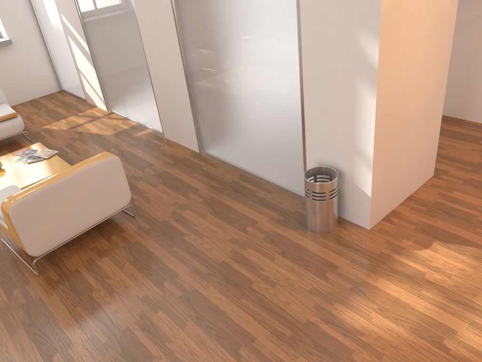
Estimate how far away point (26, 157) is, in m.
4.685
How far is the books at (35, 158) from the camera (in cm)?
465.1
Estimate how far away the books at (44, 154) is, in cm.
469.3
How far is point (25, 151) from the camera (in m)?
4.809
